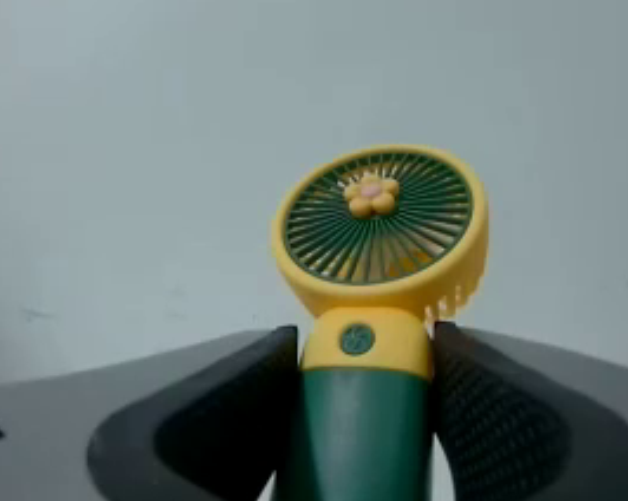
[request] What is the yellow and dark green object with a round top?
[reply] It is a small handheld fan.
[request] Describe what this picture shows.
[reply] A gripper with dark fingers holds a yellow and green handheld fan with a flower at its center, against a plain pale background.
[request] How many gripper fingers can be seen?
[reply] Two gripper fingers.
[request] does the camera sit more than 39 mm from the handheld fan located at (360, 447)
Reply YES or NO.
[reply] YES
[request] Pick the nearer of pixel (41, 95) and pixel (329, 154).
[reply] pixel (329, 154)
[request] How far is the small orange flower emblem located at (371, 199) from me, looking through this camera?
[reply] 115 mm
